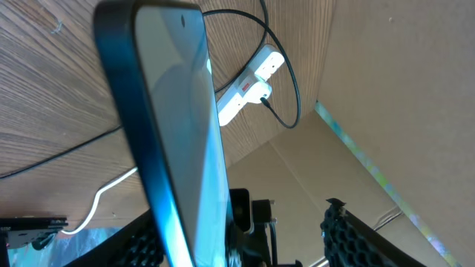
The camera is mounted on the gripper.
Input: How much up-down offset separates the phone from the TCP's approach line in the tool frame? Round it.
Output: 3 inches up.
Input: Is the phone positioned to the left or right of the gripper in this frame?
Output: Left.
